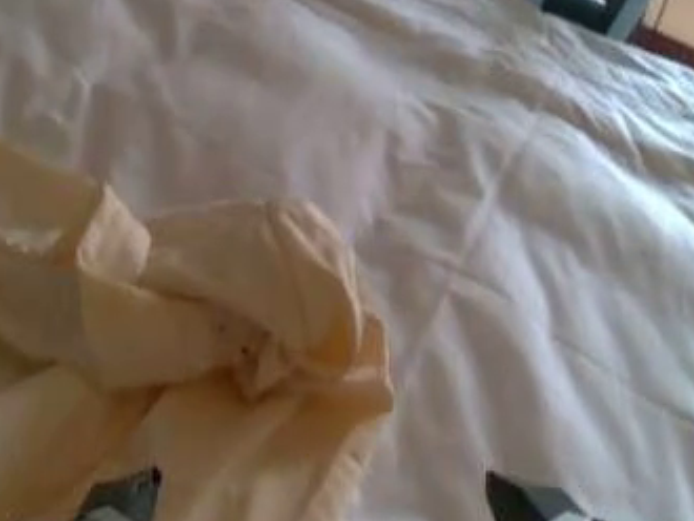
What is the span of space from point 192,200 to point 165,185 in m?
0.026

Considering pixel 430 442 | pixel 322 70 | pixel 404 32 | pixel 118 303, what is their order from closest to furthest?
pixel 118 303
pixel 430 442
pixel 322 70
pixel 404 32

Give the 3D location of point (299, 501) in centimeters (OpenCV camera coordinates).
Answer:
(-2.6, 9.7, 36.7)

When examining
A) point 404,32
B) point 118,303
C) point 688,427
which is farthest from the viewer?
point 404,32

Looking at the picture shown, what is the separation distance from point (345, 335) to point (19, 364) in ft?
0.615

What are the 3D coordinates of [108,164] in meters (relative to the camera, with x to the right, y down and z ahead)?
(-0.202, -0.060, 0.559)

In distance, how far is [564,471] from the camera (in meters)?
0.445

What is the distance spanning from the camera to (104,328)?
13.63 inches

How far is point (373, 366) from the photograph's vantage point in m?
0.417

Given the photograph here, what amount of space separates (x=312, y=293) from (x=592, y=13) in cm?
142.8

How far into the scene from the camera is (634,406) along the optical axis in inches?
20.25

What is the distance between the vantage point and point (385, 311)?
512 millimetres

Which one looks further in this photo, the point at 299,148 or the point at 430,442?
the point at 299,148

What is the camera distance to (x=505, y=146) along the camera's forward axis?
77.2 centimetres

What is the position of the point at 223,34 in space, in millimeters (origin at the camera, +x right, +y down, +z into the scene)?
(-144, -196, 782)

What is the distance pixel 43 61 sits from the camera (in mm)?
622

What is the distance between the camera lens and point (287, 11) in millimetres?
893

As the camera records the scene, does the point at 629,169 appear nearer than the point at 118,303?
No

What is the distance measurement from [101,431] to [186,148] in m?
0.286

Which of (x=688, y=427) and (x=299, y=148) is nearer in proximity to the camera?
(x=688, y=427)

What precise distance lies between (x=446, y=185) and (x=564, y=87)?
41.7 centimetres

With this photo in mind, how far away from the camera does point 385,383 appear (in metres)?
0.425

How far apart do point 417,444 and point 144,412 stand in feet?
0.553
